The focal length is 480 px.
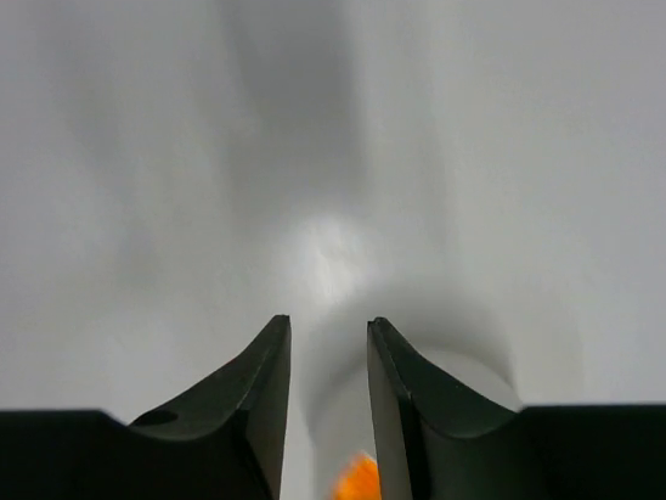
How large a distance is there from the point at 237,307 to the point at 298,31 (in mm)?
170

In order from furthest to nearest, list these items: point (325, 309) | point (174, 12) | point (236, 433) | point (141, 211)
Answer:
point (325, 309), point (141, 211), point (174, 12), point (236, 433)

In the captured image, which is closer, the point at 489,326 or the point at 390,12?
the point at 390,12

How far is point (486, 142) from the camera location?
290 mm

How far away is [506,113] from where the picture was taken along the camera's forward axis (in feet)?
0.939

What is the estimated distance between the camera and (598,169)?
0.979ft

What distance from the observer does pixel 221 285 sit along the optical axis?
305 mm

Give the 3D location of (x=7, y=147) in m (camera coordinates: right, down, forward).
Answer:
(-0.187, -0.059, 0.275)

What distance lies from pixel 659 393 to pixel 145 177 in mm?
389

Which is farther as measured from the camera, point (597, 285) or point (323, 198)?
point (597, 285)

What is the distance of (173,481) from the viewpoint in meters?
0.050

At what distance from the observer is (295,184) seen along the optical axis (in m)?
0.291

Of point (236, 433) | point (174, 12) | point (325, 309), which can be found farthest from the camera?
point (325, 309)

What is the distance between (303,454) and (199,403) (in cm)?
28.8

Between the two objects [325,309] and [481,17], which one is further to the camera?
[325,309]

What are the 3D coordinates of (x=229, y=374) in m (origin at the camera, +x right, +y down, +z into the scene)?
(-0.022, 0.026, 0.099)

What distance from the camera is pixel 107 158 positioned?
0.280 m

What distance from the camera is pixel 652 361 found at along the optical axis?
1.114 feet

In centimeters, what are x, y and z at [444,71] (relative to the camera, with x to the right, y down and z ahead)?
(6.4, -10.3, 27.8)

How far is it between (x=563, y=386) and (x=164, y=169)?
0.309 m

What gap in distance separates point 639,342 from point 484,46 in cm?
23.3

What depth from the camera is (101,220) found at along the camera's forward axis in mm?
290

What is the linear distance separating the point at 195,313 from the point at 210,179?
0.288ft
